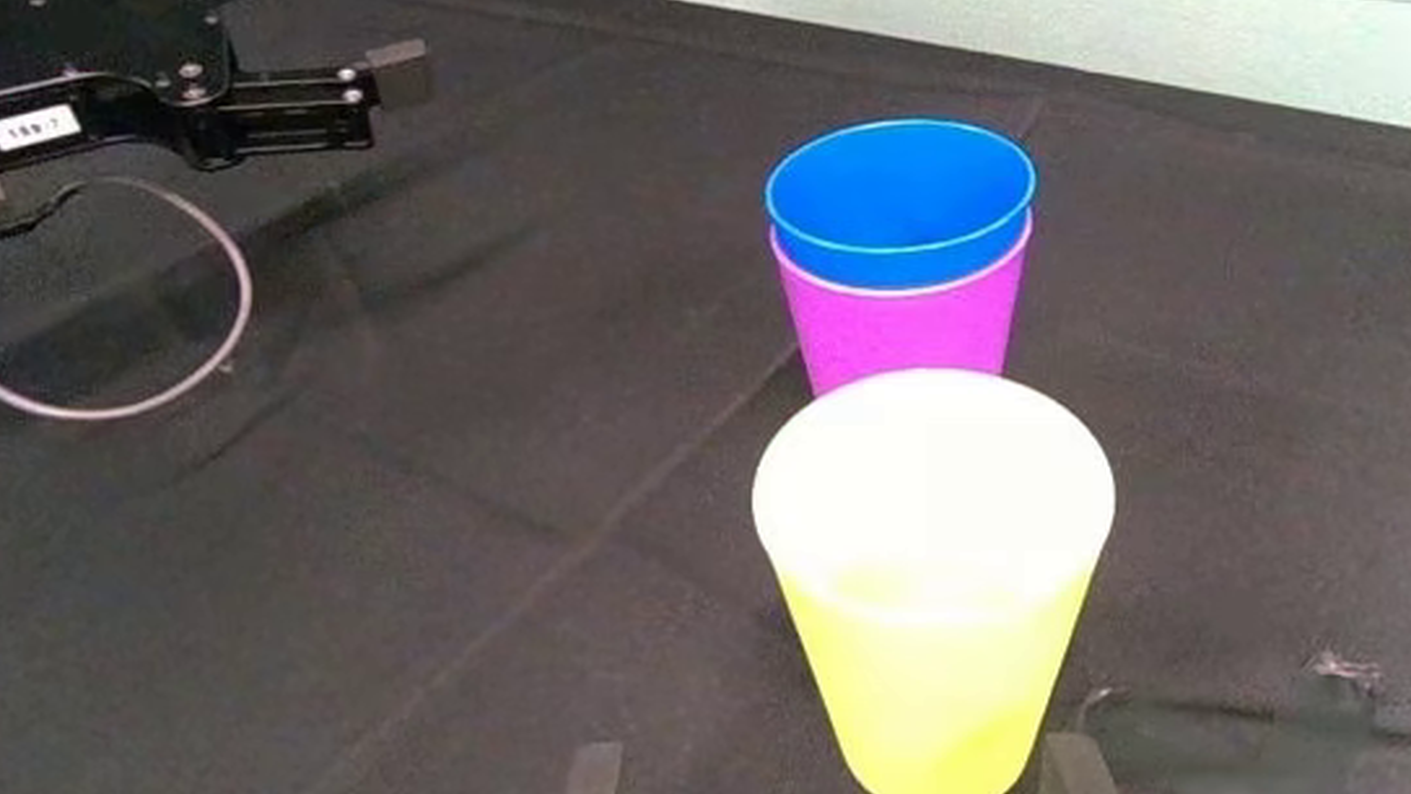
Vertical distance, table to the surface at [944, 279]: 0.082 meters
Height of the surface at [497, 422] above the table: 0.000 meters
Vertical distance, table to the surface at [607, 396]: 0.000 meters
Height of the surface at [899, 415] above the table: 0.078 meters
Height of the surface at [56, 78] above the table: 0.121 meters
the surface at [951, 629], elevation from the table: 0.079 meters
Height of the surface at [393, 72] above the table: 0.100 meters
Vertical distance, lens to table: 0.215 meters
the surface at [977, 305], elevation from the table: 0.071 meters
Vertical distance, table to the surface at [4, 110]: 0.117 meters
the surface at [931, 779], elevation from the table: 0.019 meters
